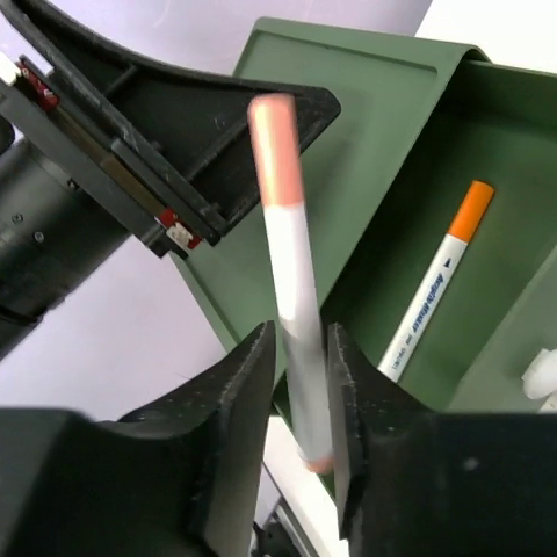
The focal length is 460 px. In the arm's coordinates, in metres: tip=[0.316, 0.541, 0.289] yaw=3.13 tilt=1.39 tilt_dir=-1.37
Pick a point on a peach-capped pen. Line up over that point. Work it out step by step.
Peach-capped pen: pixel (272, 121)
Spot straight below the gripper: (301, 336)
Offset right in the image ≈ 0.026 m (measured in the arm's xy plane; from this camera angle, the point appears left of the landing spot)
Offset up in the image ≈ 0.051 m
Image right, in the arm's axes = (cos(yaw), sin(yaw)) = (cos(3.13), sin(3.13)) = (-1.000, 0.012)
Image up, in the arm's axes = (-sin(yaw), cos(yaw)) = (-0.012, -1.000)
Move = offset right · image right + offset up · image up = 0.026 · (-1.000, 0.012) + 0.051 · (-0.012, -1.000) = (-0.027, -0.051) m
Target = tip + move = (0.316, 0.541) + (-0.027, -0.051) = (0.289, 0.490) m
Length of the move = √((-0.027)² + (-0.051)²) = 0.058 m
Already lined up (within 0.02 m)? 0.058 ≥ 0.02, so no
